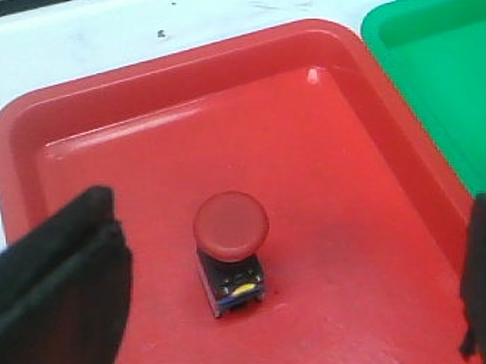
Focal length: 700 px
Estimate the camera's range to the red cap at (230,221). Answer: 14.0 inches
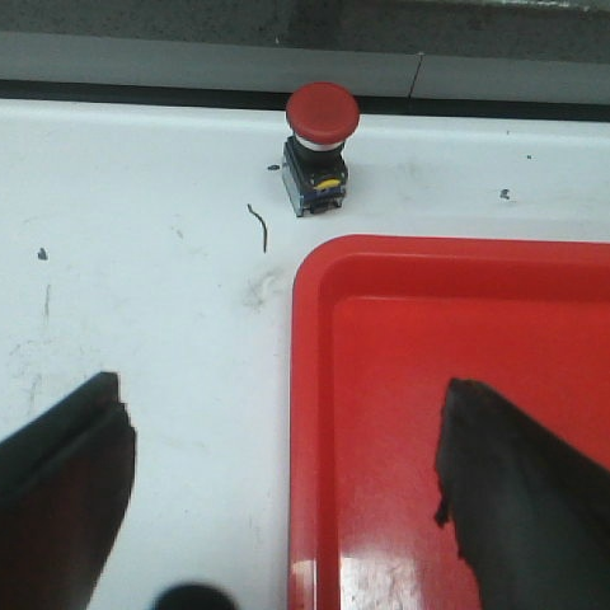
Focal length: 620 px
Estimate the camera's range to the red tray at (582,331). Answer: 13.7 inches
